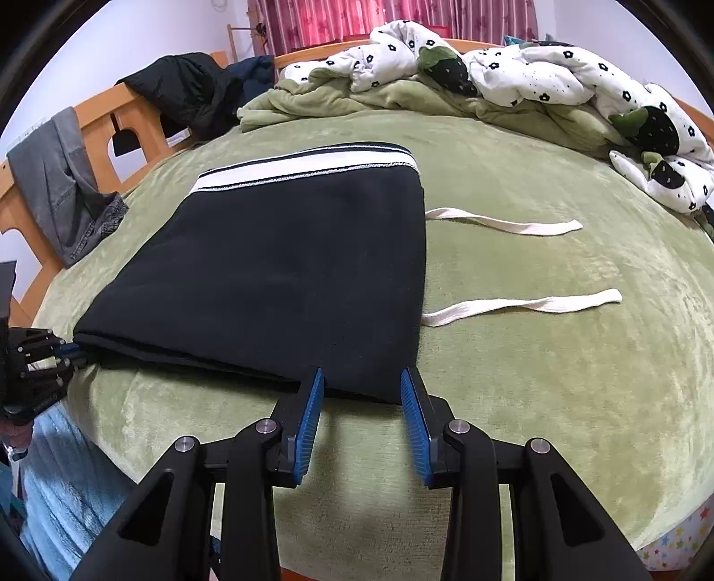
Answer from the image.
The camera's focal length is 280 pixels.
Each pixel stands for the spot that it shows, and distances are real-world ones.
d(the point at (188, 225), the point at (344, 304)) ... 9 inches
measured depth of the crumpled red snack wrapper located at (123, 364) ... not in this picture
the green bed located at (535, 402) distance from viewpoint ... 5 inches
